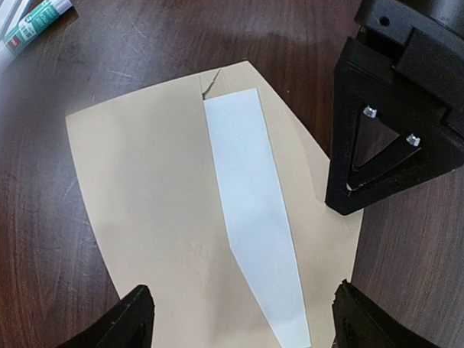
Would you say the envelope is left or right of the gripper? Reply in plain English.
Pretty sure it's left.
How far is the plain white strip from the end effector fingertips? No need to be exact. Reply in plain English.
Estimated at 7 cm.
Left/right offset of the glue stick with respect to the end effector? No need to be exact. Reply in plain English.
Best guess: 16 cm left.
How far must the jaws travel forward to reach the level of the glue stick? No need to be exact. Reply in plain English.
Around 10 cm forward.
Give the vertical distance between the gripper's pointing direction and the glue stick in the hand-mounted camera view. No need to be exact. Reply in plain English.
Moving 13 cm up aligns it.
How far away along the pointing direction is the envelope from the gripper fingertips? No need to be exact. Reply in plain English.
About 7 cm.
